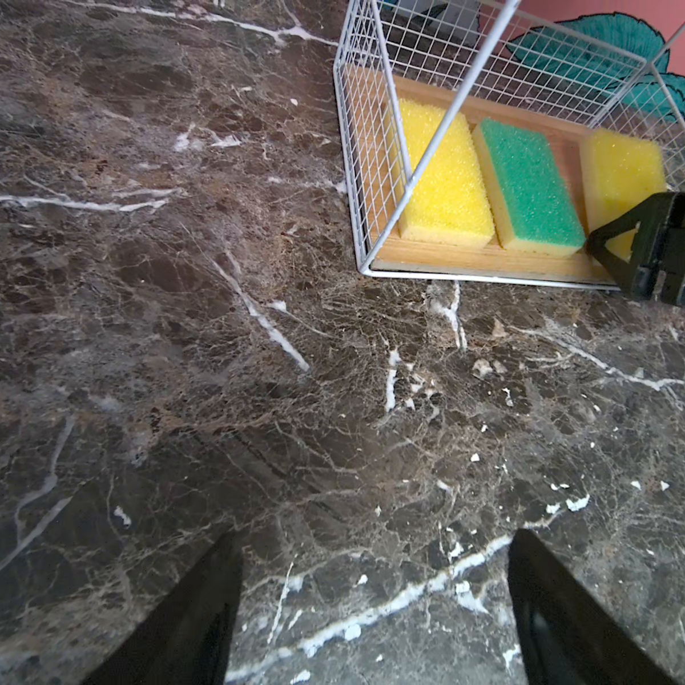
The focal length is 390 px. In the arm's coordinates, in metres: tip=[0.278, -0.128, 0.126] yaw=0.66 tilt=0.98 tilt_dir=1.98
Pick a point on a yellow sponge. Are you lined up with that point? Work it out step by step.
Yellow sponge: pixel (446, 172)
Going straight down, the gripper lands at: (290, 547)
Offset right in the picture ≈ 0.093 m
Offset up in the picture ≈ 0.238 m
Picture right, in the arm's axes = (cos(yaw), sin(yaw)) = (cos(0.66), sin(0.66)) = (0.790, 0.613)
Picture up, in the arm's axes = (-sin(yaw), cos(yaw)) = (-0.613, 0.790)
Move = offset right × picture right + offset up × picture up = 0.093 × (0.790, 0.613) + 0.238 × (-0.613, 0.790) = (-0.072, 0.245) m
New position = tip + move = (0.278, -0.128) + (-0.072, 0.245) = (0.206, 0.117) m
Length of the move = √((-0.072)² + 0.245²) = 0.255 m
Lined up (within 0.02 m)? 0.255 ≥ 0.02, so no
